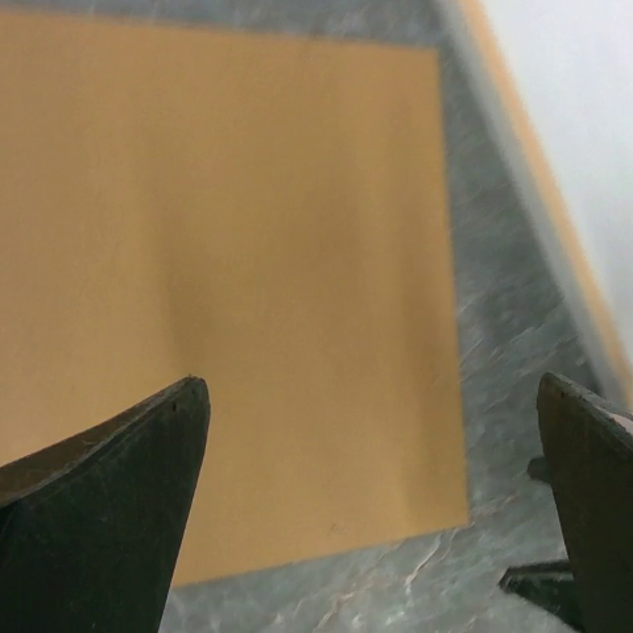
In this image, is the brown backing board at (129, 203) less than 100 mm from the tips of the fingers?

No

